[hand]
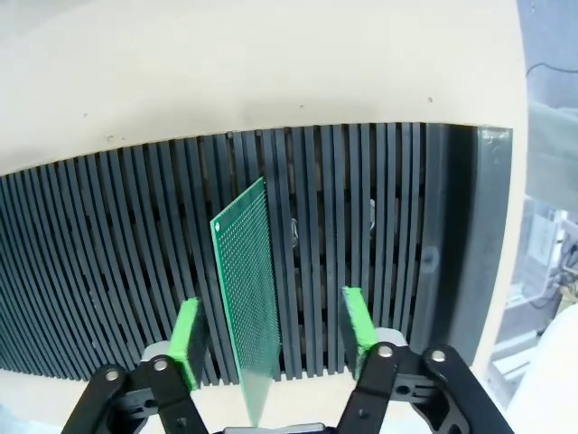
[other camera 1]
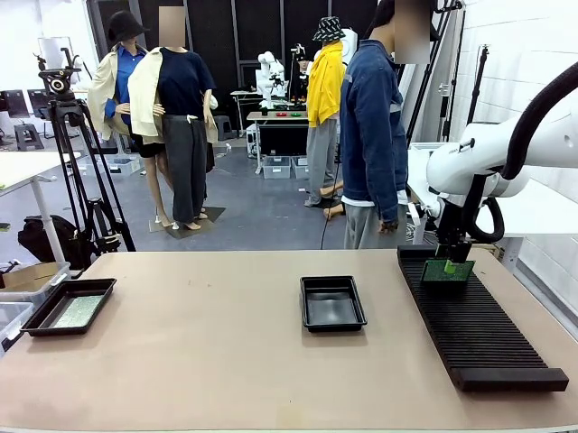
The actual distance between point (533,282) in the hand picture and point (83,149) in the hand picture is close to 1775 mm.
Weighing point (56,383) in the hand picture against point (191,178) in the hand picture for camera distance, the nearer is point (191,178) in the hand picture.
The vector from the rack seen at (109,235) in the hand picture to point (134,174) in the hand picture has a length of 42 mm.
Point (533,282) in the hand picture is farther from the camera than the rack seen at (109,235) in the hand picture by 1113 mm.
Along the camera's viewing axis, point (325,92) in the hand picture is 184 mm out.
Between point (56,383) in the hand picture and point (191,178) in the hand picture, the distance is 259 mm.
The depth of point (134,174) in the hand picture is 171 mm.
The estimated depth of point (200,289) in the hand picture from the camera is 195 mm.
